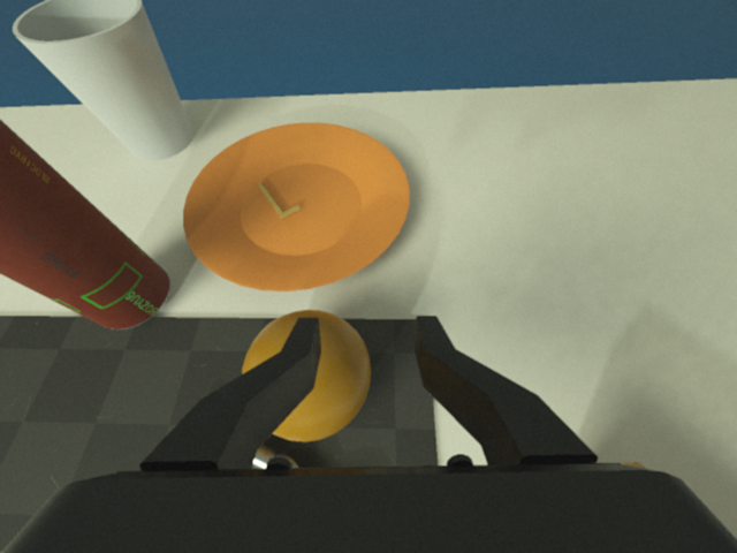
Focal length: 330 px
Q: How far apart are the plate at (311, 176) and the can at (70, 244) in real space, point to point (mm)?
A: about 179 millimetres
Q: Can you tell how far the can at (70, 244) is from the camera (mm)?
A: about 161 millimetres
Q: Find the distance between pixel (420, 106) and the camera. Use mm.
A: about 349 millimetres
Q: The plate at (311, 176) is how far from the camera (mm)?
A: about 293 millimetres
